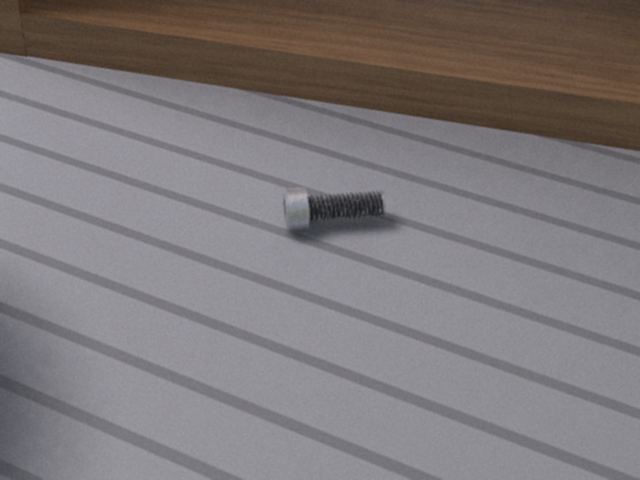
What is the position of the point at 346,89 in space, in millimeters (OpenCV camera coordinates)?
(9, -51, 397)

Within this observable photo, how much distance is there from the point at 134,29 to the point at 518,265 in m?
0.162

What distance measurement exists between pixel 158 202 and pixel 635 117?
0.498 feet

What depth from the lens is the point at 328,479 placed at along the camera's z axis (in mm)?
270

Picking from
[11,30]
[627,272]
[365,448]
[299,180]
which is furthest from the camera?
[11,30]

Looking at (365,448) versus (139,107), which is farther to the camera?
(139,107)

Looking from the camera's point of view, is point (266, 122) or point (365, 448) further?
point (266, 122)

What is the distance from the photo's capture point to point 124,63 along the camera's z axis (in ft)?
1.367

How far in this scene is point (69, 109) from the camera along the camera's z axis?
398 mm

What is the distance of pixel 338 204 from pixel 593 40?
0.122 meters

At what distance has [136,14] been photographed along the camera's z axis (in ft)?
1.365

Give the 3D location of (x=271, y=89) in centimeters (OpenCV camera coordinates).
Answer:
(-1.7, -5.2, 40.6)

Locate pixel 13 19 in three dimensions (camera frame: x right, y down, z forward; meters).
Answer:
(-0.109, -0.078, 0.418)

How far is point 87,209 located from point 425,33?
0.134 metres

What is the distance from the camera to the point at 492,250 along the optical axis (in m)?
0.338

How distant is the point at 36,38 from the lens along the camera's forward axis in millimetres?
421

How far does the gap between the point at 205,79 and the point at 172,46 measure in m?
0.016

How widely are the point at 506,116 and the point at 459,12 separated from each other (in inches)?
2.11

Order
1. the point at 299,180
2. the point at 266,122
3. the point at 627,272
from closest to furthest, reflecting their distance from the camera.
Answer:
the point at 627,272
the point at 299,180
the point at 266,122

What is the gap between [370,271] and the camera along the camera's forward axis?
1.082ft

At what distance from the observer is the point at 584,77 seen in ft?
1.256

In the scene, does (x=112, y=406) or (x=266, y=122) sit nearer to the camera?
(x=112, y=406)

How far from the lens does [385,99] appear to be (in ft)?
1.296
